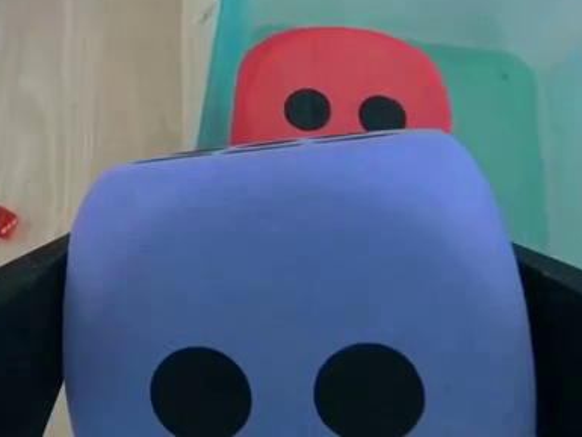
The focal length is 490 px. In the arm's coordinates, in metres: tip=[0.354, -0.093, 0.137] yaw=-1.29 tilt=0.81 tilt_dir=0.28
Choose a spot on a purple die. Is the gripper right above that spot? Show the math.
Purple die: pixel (292, 277)
Where the gripper would land: (272, 251)
Error right in the image ≈ 0.000 m
Error up in the image ≈ -0.014 m
Image right, in the arm's axes = (cos(yaw), sin(yaw)) = (cos(-1.29), sin(-1.29)) = (0.277, -0.961)
Image up, in the arm's axes = (-sin(yaw), cos(yaw)) = (0.961, 0.277)
Move = error right · image right + error up · image up = 0.000 · (0.277, -0.961) + (-0.014) · (0.961, 0.277) = (-0.013, -0.004) m
New position = tip + move = (0.354, -0.093) + (-0.013, -0.004) = (0.341, -0.097) m
Distance to move = √((-0.013)² + (-0.004)²) = 0.014 m
Lined up (within 0.02 m)? 0.014 < 0.02, so yes
